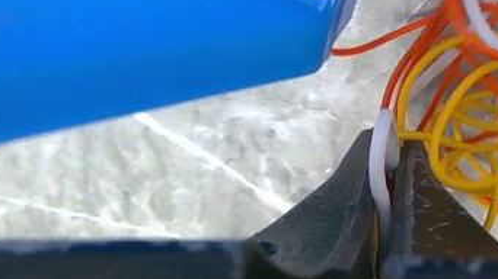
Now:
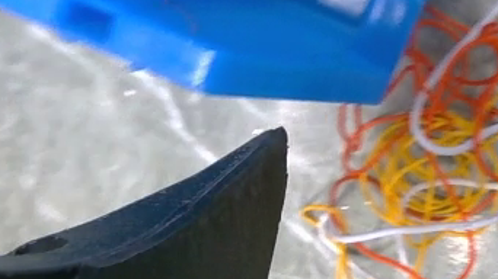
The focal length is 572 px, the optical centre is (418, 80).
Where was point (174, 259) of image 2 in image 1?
on the gripper
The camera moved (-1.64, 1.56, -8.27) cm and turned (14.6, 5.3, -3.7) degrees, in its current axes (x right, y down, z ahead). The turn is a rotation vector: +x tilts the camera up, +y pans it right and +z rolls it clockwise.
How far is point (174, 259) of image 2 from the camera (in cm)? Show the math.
In image 1: it moves with the camera, so can't triangulate
Estimated depth ≈ 8.2 cm
